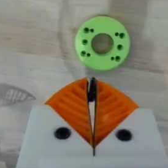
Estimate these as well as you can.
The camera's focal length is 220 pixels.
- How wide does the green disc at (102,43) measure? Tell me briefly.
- It measures about 88 mm.
